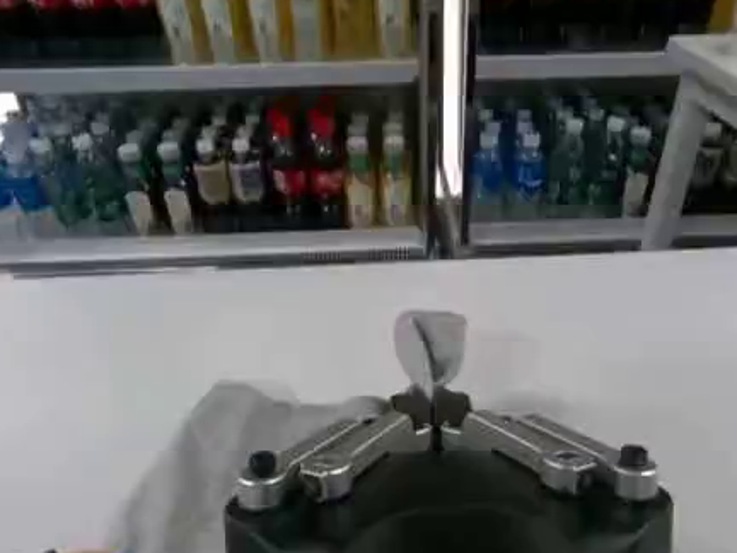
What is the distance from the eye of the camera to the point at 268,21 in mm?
972

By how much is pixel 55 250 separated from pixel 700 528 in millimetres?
1236

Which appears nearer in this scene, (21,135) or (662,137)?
(662,137)

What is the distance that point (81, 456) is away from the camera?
0.24m

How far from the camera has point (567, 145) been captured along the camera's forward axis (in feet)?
3.45

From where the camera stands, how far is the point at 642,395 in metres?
0.24

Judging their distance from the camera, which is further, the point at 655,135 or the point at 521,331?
the point at 655,135

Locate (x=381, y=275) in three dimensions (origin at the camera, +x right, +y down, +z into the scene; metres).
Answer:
(0.008, 0.000, 0.330)

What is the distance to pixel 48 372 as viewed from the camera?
28.0cm

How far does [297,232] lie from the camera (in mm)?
1160

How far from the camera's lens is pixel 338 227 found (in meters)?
1.17

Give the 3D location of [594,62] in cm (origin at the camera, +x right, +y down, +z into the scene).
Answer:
(39.5, -37.3, 95.5)

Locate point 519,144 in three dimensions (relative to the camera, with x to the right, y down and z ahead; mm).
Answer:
(293, -255, 1073)

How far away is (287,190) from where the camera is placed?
1.12 m

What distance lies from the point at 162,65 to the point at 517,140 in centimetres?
65.6

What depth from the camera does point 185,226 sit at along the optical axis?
1165 millimetres

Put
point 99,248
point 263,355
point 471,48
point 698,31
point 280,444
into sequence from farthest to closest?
point 99,248 > point 698,31 > point 471,48 > point 263,355 > point 280,444

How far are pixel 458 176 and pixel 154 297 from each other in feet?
2.55

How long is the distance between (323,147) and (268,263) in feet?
0.84

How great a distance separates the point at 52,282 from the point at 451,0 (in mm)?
712

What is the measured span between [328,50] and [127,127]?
0.48 m

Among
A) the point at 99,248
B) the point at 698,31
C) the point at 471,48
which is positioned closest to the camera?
the point at 471,48

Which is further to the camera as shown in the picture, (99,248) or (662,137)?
(99,248)
